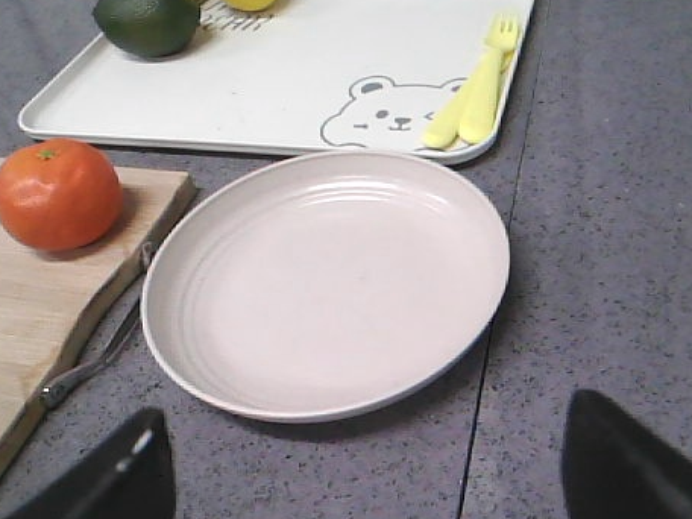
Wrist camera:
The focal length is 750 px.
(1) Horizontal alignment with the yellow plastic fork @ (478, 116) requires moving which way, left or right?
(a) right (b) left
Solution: a
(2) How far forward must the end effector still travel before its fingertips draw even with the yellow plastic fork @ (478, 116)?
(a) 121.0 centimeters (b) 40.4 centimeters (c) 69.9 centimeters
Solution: b
